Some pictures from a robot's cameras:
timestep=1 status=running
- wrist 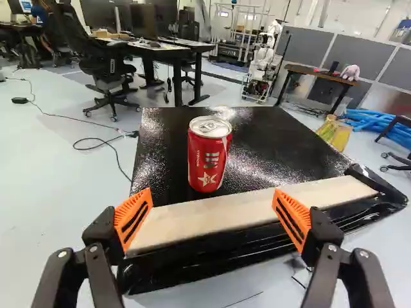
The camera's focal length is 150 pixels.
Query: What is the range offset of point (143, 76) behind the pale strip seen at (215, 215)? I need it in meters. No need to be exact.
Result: 3.1
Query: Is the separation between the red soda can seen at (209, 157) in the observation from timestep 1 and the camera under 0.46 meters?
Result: Yes
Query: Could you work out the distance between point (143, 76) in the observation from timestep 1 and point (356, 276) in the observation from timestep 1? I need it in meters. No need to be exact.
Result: 4.0
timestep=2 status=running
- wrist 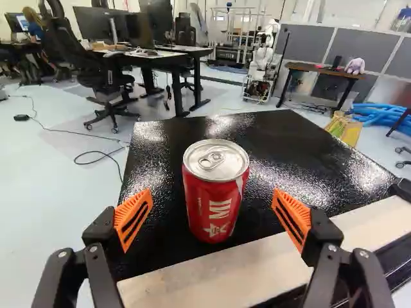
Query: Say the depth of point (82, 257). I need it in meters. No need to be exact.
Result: 0.1
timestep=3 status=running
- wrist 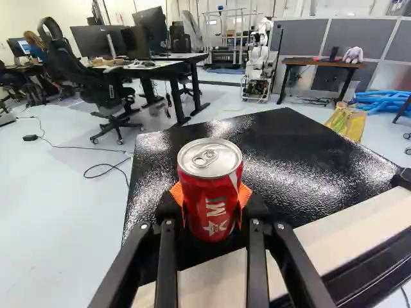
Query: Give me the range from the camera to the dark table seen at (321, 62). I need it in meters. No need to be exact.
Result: 2.2
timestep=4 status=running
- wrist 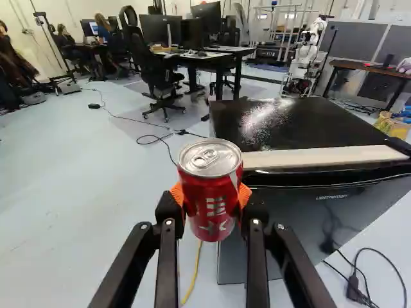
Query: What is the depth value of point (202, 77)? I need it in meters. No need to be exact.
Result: 4.2
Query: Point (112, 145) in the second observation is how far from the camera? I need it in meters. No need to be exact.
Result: 1.6
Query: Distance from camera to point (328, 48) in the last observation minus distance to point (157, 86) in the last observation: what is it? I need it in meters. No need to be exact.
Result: 0.5
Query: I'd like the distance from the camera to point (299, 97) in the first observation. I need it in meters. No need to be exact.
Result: 3.0
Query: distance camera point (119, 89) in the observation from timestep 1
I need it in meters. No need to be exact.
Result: 2.6
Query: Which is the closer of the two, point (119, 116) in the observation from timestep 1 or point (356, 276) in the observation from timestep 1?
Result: point (356, 276) in the observation from timestep 1
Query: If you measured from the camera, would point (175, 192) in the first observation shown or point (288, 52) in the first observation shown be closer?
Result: point (175, 192) in the first observation shown
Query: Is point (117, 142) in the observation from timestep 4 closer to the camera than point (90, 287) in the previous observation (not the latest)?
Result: No
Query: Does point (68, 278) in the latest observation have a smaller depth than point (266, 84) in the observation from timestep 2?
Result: Yes
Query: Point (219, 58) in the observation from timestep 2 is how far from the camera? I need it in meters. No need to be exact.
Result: 5.3
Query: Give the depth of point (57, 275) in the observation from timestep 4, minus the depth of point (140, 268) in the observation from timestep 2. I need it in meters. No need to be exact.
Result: 0.6
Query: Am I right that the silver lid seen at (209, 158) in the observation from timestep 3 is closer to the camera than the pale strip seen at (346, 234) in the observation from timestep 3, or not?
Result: Yes
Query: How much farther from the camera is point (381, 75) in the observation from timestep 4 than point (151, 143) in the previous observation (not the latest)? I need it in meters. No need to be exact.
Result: 1.9
